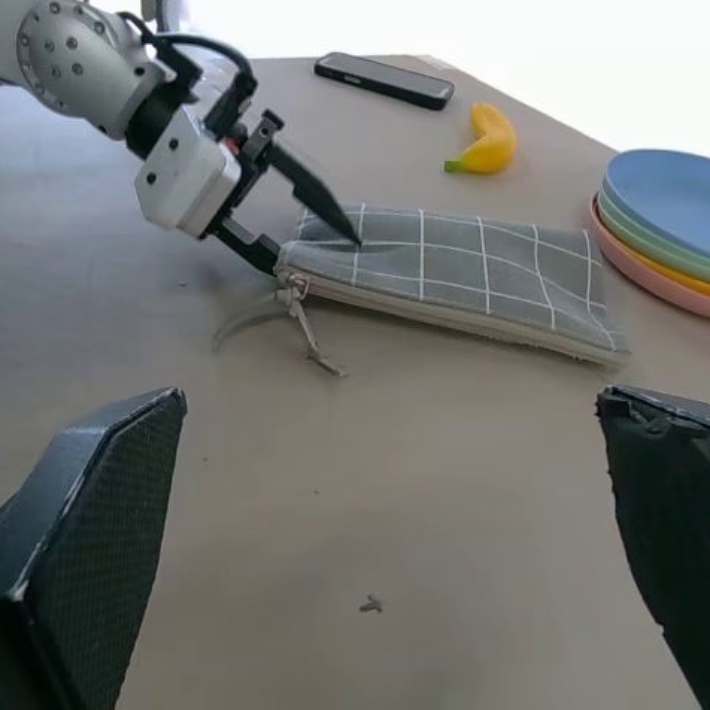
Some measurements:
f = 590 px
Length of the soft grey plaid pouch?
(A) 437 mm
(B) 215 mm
(B)

